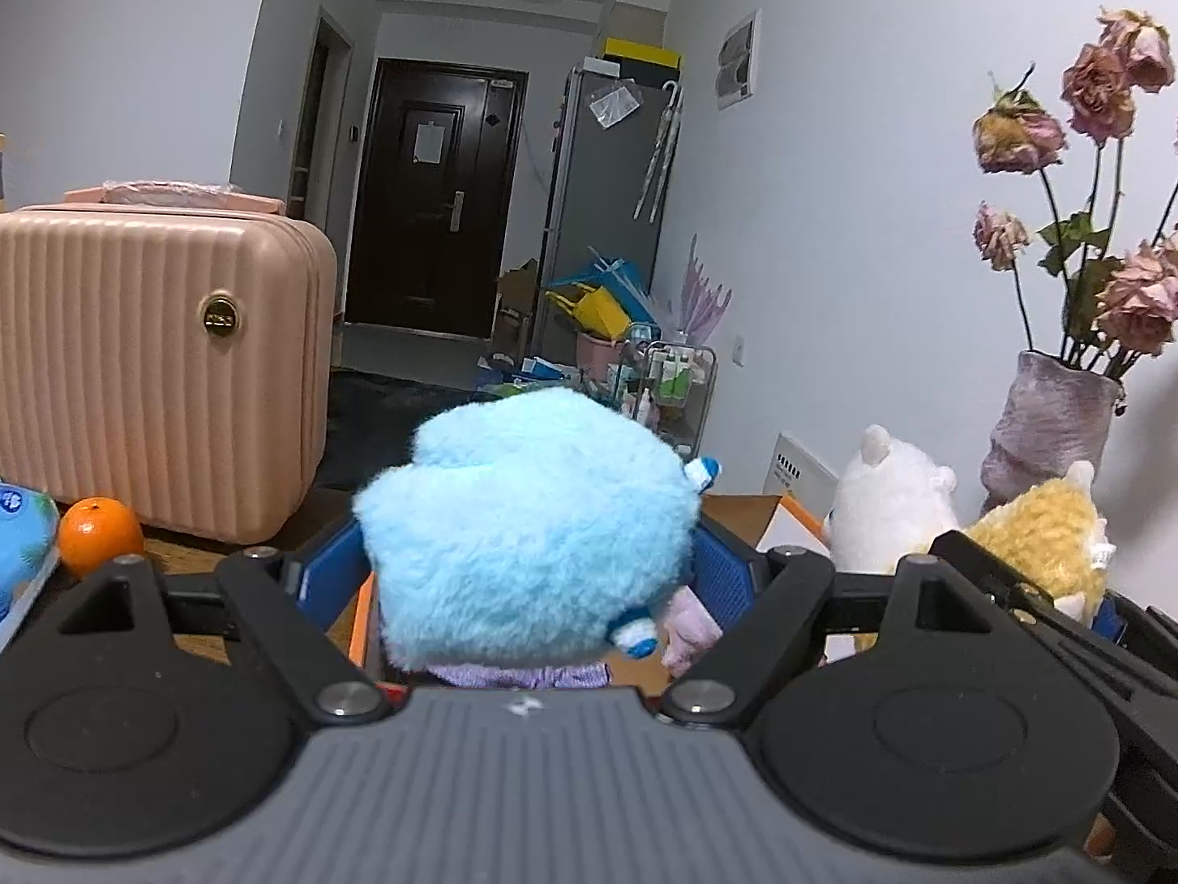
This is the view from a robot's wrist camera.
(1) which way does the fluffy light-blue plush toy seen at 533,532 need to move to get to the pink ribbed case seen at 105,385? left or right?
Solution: left
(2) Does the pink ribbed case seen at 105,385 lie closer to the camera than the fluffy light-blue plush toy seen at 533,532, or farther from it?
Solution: farther
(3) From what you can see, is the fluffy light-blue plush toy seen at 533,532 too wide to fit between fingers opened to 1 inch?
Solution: yep
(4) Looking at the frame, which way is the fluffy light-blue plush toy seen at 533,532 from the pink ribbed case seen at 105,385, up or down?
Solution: down
